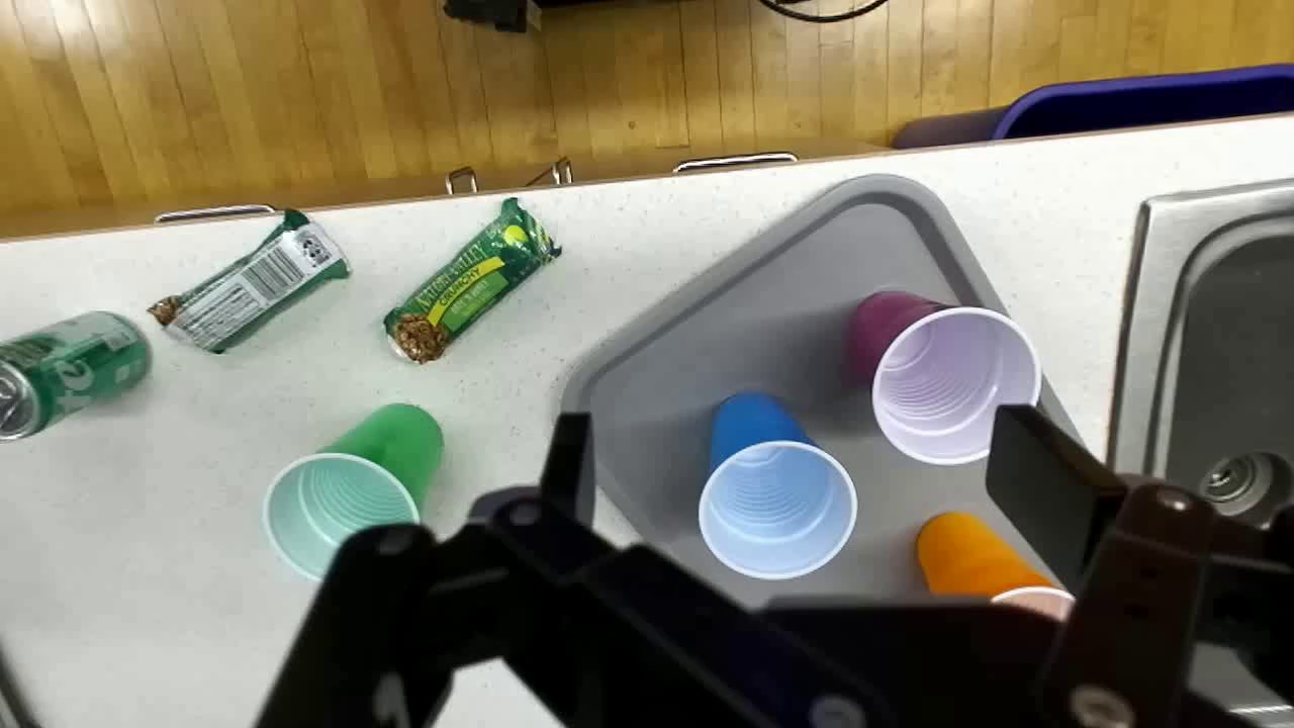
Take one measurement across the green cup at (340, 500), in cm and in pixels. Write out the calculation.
True size ≈ 12.8 cm
Edge pixels: (273, 542), (443, 437)
Size in the image = sqrt((443 - 273)^2 + (542 - 437)^2) = 200 px
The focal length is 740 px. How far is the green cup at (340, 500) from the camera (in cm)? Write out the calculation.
Distance from the camera = focal length * true size / size in the image = 740 * 12.8 / 200 = 47.4 cm
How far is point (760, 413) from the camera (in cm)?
48.7
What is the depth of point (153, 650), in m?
0.610
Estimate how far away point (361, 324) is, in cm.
52.1
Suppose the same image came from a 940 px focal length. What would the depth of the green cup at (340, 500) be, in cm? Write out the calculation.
Distance from the camera = focal length * true size / size in the image = 940 * 12.8 / 200 = 60.2 cm
